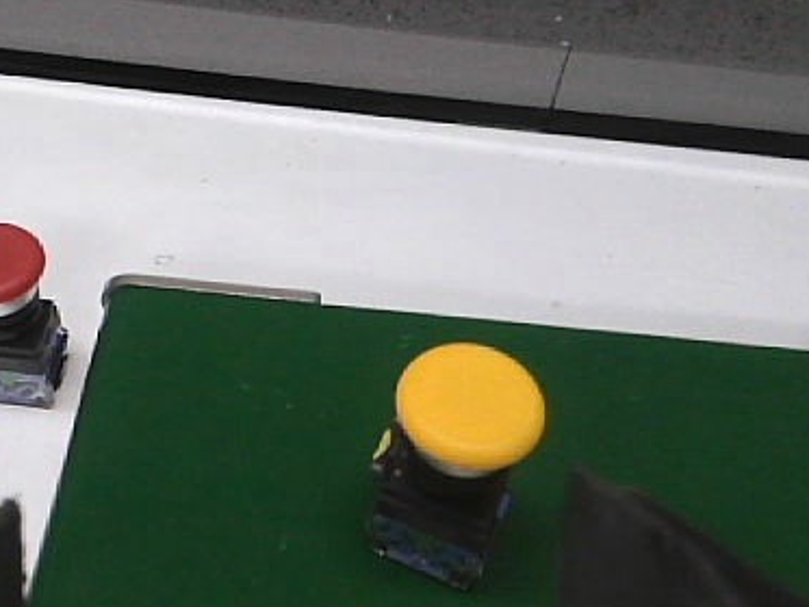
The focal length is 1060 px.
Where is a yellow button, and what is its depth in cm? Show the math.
Location: (471, 406)
Endpoints: (397, 407), (543, 407)
Span in pixels = 543 - 397 = 146 px
Real span: about 3.7 cm
Depth = focal length * real span / span in pixels = 1060 * 3.7 / 146 = 26.9 cm
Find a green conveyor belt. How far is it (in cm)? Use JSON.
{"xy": [207, 573], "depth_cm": 32.1}
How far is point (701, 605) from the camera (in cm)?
9.1
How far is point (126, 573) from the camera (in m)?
0.32
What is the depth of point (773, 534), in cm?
33.8
